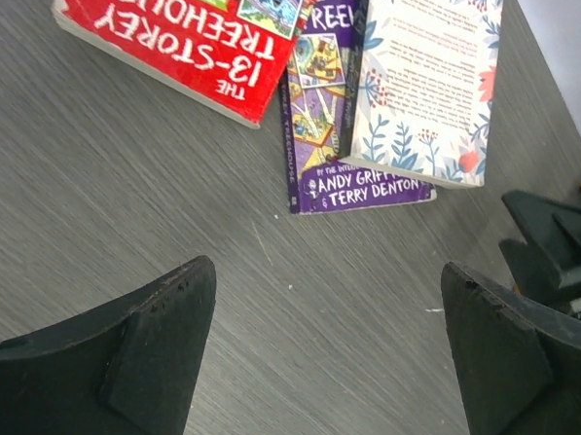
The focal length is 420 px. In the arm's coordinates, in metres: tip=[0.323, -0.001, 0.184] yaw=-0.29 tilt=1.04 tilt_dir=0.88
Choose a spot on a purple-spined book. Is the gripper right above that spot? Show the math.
Purple-spined book: pixel (332, 185)
Where the gripper would land: (192, 251)
Offset right in the picture ~ 0.096 m
Offset up in the picture ~ 0.049 m
Picture right, in the arm's axes = (cos(yaw), sin(yaw)) = (cos(-0.29), sin(-0.29)) = (0.958, -0.286)
Picture up, in the arm's axes = (-sin(yaw), cos(yaw)) = (0.286, 0.958)
Move = offset right * picture right + offset up * picture up = 0.096 * (0.958, -0.286) + 0.049 * (0.286, 0.958) = (0.106, 0.019) m
Goal = tip + move = (0.323, -0.001) + (0.106, 0.019) = (0.429, 0.018) m
Distance to move = sqrt(0.106**2 + 0.019**2) = 0.108 m
Lined up (within 0.02 m)? 0.108 >= 0.02, so no
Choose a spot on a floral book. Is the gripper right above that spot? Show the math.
Floral book: pixel (420, 77)
Where the gripper would land: (192, 251)
Offset right in the picture ~ 0.157 m
Offset up in the picture ~ 0.136 m
Picture right, in the arm's axes = (cos(yaw), sin(yaw)) = (cos(-0.29), sin(-0.29)) = (0.958, -0.286)
Picture up, in the arm's axes = (-sin(yaw), cos(yaw)) = (0.286, 0.958)
Move = offset right * picture right + offset up * picture up = 0.157 * (0.958, -0.286) + 0.136 * (0.286, 0.958) = (0.189, 0.085) m
Goal = tip + move = (0.323, -0.001) + (0.189, 0.085) = (0.512, 0.084) m
Distance to move = sqrt(0.189**2 + 0.085**2) = 0.207 m
Lined up (within 0.02 m)? 0.207 >= 0.02, so no
